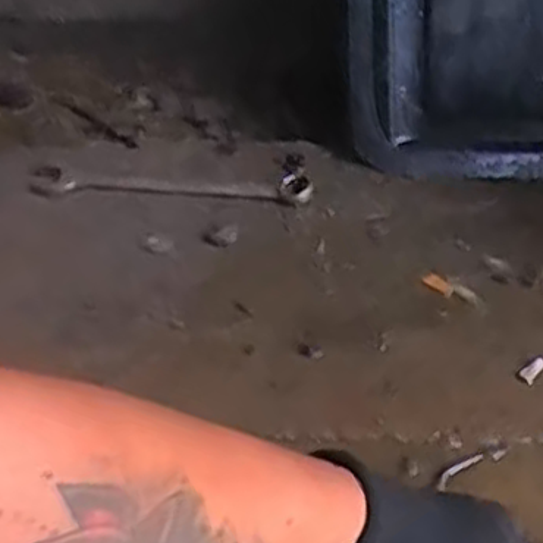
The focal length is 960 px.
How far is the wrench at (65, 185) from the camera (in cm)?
86.7
